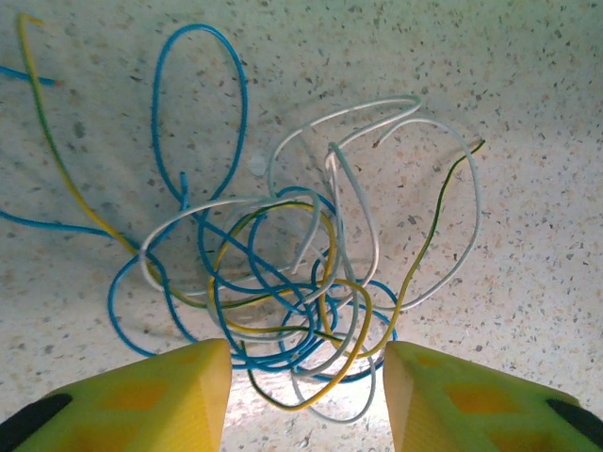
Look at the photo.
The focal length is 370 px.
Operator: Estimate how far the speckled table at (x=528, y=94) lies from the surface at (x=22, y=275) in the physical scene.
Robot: approximately 0.229 m
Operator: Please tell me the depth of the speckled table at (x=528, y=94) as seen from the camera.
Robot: approximately 0.178 m
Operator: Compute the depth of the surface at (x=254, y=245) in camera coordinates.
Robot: approximately 0.146 m
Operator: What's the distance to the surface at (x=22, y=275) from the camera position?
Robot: approximately 0.125 m
